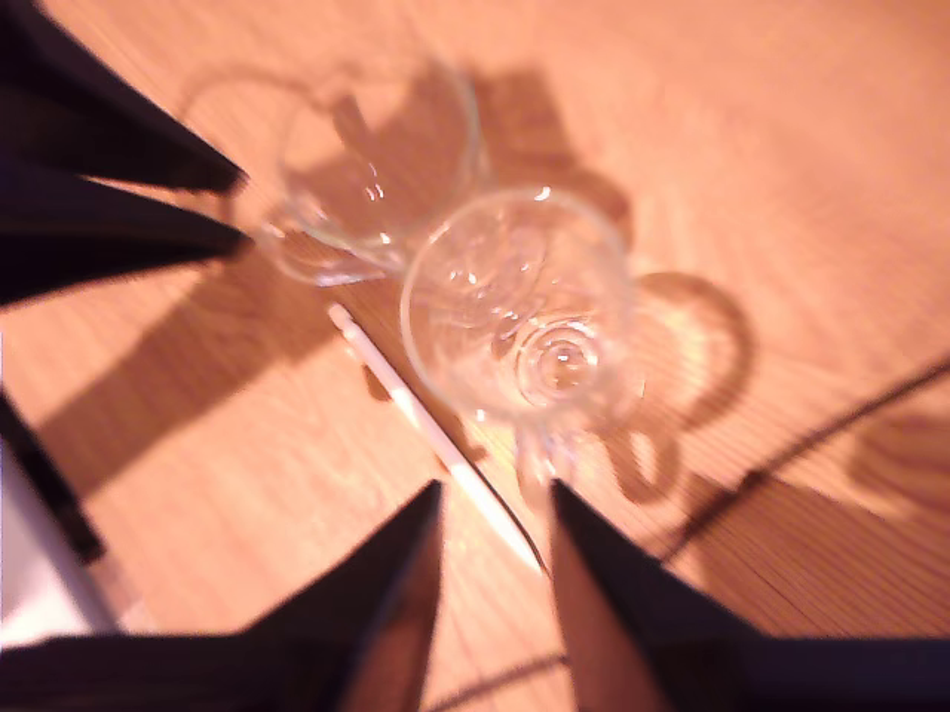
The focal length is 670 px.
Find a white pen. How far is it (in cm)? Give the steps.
Pixel: (404, 399)
Endpoints: (333, 306), (540, 572)
Span in the image = √((540 − 333)² + (572 − 306)²) = 337 px
Physical span ≈ 14.9 cm
Distance from the camera = focal length × physical span ÷ span in the image = 670 × 14.9 ÷ 337 = 29.6 cm
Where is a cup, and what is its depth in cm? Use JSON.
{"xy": [515, 307], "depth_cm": 29.0}
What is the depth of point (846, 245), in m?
0.263
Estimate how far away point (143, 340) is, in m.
0.344
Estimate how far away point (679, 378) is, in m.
0.270
